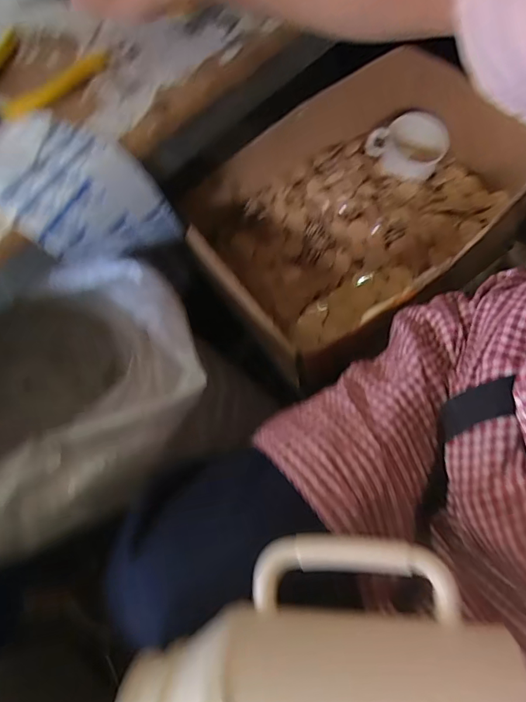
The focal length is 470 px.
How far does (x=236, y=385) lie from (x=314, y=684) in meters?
0.598

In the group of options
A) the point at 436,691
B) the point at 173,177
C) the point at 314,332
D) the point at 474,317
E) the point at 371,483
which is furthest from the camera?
the point at 314,332

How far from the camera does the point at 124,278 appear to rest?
58.7 cm

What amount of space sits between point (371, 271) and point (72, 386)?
46.1 centimetres

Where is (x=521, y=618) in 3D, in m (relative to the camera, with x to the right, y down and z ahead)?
(0.200, 0.207, 0.346)

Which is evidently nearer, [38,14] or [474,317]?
[474,317]

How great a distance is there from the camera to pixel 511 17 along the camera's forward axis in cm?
26.0

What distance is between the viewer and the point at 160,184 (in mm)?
479

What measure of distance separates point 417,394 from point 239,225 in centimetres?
43.3

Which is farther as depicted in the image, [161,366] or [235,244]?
[235,244]

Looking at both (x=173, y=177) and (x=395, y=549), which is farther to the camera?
(x=173, y=177)

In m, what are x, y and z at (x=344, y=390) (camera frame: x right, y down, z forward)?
(0.073, 0.036, 0.412)

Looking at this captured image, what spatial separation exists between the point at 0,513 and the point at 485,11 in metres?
0.548

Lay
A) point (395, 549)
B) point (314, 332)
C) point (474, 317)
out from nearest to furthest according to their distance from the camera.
point (395, 549) < point (474, 317) < point (314, 332)

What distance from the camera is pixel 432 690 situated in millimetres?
223

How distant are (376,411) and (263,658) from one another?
204 millimetres

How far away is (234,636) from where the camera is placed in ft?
0.875

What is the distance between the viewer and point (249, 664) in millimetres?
249

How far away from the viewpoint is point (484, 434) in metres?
0.346

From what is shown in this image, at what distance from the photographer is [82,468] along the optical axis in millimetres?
499

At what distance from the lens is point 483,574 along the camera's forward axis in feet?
1.234

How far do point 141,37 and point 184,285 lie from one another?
1.316 ft

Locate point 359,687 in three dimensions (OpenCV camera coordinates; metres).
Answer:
(0.050, 0.173, 0.231)
